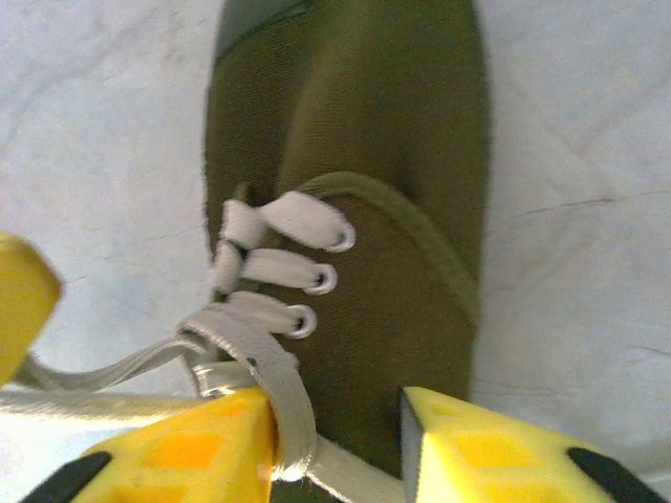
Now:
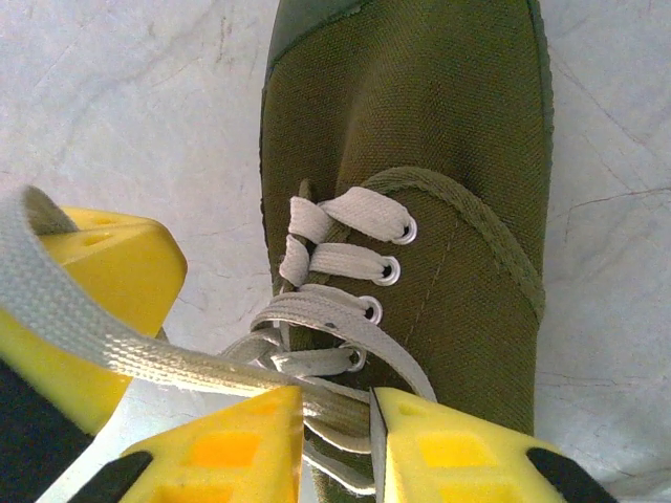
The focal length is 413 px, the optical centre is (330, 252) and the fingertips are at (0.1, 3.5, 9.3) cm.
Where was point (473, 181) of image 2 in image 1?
[410, 190]
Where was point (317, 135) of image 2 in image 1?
[260, 137]
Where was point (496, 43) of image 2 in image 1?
[436, 51]
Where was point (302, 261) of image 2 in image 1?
[233, 267]
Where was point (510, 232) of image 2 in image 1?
[447, 242]
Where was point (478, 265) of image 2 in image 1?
[414, 275]
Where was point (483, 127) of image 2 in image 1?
[422, 135]
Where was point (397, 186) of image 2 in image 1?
[334, 191]
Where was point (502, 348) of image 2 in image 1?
[438, 359]
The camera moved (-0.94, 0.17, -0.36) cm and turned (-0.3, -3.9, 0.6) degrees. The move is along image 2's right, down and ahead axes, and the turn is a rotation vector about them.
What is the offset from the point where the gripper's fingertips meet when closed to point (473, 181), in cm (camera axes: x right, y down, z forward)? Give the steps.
Match in image 1: (410, 190)
Lens distortion: small
Corrected for the turn = (410, 190) rotated by (0.3, 3.9, -0.6) degrees = (439, 186)
Parallax in x = 439 − 473 = -34 px
Pixels from centre = 439 − 330 = 109 px
Depth = (focal length × move right − pixels from centre × move ahead) / parallax = (413 × (-0.94) − 109 × (-0.36)) / (-34) = (-388.22 − (-39.24)) / (-34) = -348.98 / (-34) = 10.3 cm
Right of the camera = (x − centre x) × depth / focal length = (473 − 330) × 10.3 / 413 = 3.6 cm
Down from the camera = (y − centre y) × depth / focal length = (181 − 252) × 10.3 / 413 = -1.8 cm
From the fingertips = (right, down, depth) − fingertips = (3.6, -1.8, 10.3) − (0.1, 3.5, 9.3) = (3.5, -5.3, 1.0) cm
Would the fingertips close on that exact spot? no
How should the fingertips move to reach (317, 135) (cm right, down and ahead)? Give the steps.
Match in image 1: (260, 137)
Lens distortion: small
Corrected for the turn = (260, 137) rotated by (0.3, 3.9, -0.6) degrees = (287, 136)
Parallax in x = 287 − 317 = -30 px
Pixels from centre = 287 − 330 = -43 px
Depth = (focal length × move right − pixels from centre × move ahead) / parallax = (413 × (-0.94) − (-43) × (-0.36)) / (-30) = (-388.22 − 15.48) / (-30) = -403.7 / (-30) = 13.5 cm
Right of the camera = (x − centre x) × depth / focal length = (317 − 330) × 13.5 / 413 = -0.4 cm
Down from the camera = (y − centre y) × depth / focal length = (135 − 252) × 13.5 / 413 = -3.8 cm
From the fingertips = (right, down, depth) − fingertips = (-0.4, -3.8, 13.5) − (0.1, 3.5, 9.3) = (-0.5, -7.3, 4.2) cm
Would the fingertips close on that exact spot? no
